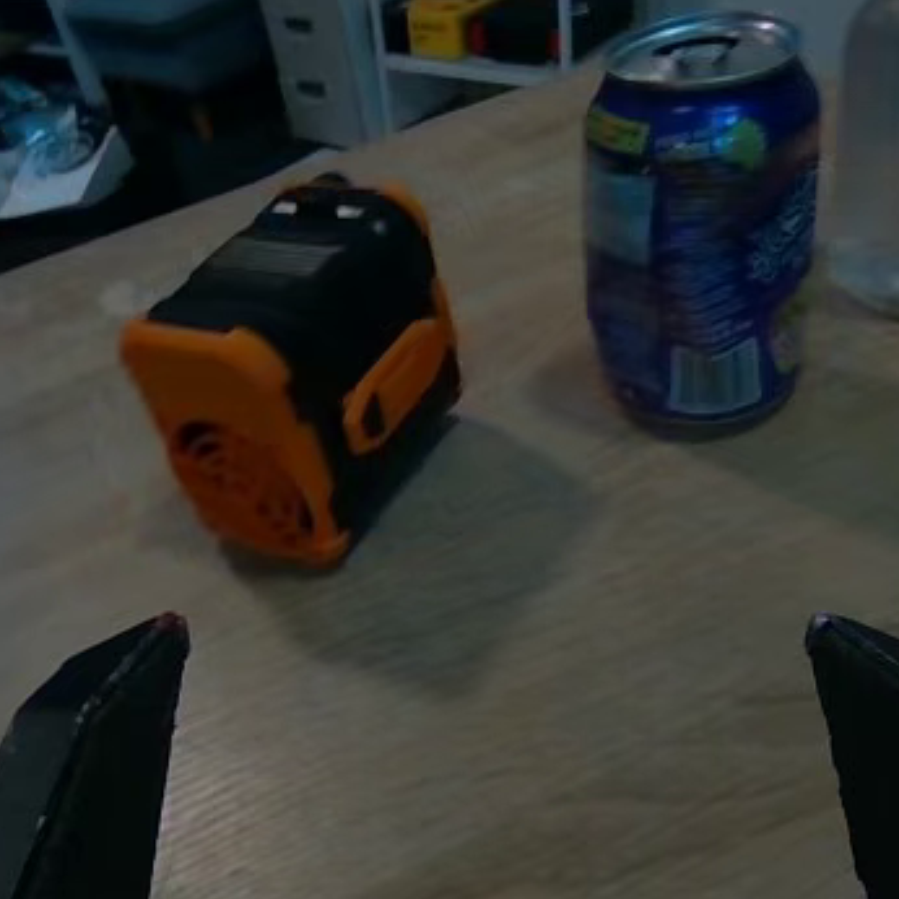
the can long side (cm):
11.0
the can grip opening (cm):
5.9
